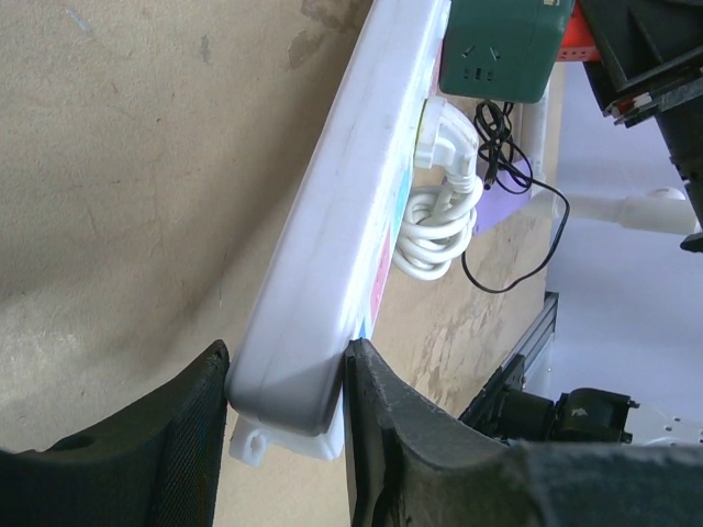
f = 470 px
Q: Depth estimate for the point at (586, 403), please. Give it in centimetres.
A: Roughly 55.2 centimetres from the viewpoint.
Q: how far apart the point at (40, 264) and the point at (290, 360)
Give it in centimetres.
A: approx 9.6 centimetres
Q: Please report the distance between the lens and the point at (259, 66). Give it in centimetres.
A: Roughly 22.0 centimetres.
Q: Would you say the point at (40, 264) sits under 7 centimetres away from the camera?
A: No.
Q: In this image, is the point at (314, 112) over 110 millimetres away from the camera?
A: Yes.
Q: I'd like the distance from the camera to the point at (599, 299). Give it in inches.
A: The point at (599, 299) sits about 31.4 inches away.
